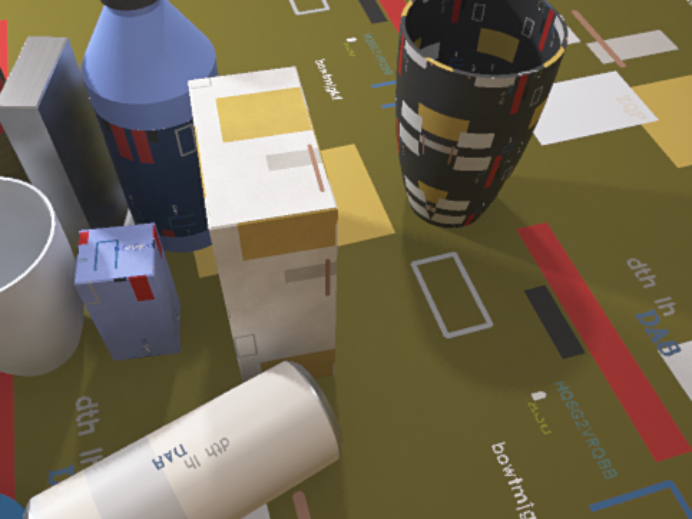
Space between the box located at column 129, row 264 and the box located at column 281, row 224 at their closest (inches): 1.1 in
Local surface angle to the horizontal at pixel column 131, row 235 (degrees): 0°
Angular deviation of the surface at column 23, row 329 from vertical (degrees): 4°
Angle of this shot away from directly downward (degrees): 38°
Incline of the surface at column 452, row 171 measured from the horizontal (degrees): 83°
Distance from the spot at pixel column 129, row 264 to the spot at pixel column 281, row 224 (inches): 3.9 in
